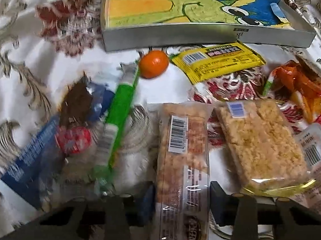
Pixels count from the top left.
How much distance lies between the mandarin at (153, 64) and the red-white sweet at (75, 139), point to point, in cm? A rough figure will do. Best guess: 11 cm.
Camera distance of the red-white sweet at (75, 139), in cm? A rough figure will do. About 15 cm from the camera.
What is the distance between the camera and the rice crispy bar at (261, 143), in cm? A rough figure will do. About 19 cm.
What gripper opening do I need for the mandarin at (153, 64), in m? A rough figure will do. My estimate is 0.03 m.
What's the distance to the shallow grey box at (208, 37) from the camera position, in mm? 259 mm, roughly.
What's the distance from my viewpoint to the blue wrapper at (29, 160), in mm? Close to 132 mm.
